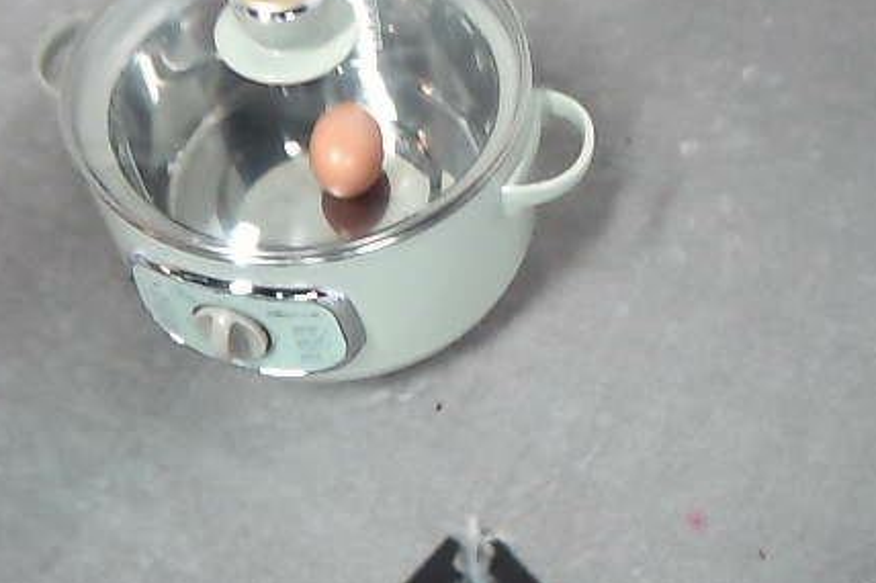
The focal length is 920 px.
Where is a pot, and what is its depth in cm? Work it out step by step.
Location: (193, 86)
Opposite edges: (131, 271), (512, 9)
Apparent size = √((512 − 131)² + (271 − 9)²) = 462 px
Physical size ≈ 24.0 cm
Distance = focal length × physical size / apparent size = 920 × 24.0 / 462 = 47.8 cm
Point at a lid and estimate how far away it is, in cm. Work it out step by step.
Location: (334, 9)
Opposite edges: (64, 87), (529, 87)
Apparent size = 529 − 64 = 465 px
Physical size ≈ 23.7 cm
Distance = focal length × physical size / apparent size = 920 × 23.7 / 465 = 46.9 cm
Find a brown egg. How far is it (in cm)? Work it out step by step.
Location: (344, 142)
Opposite edges: (345, 103), (345, 197)
Apparent size = 197 − 103 = 94 px
Physical size ≈ 5.3 cm
Distance = focal length × physical size / apparent size = 920 × 5.3 / 94 = 51.9 cm
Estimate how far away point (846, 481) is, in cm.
50.6
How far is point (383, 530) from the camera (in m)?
0.499
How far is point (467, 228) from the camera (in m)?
0.451
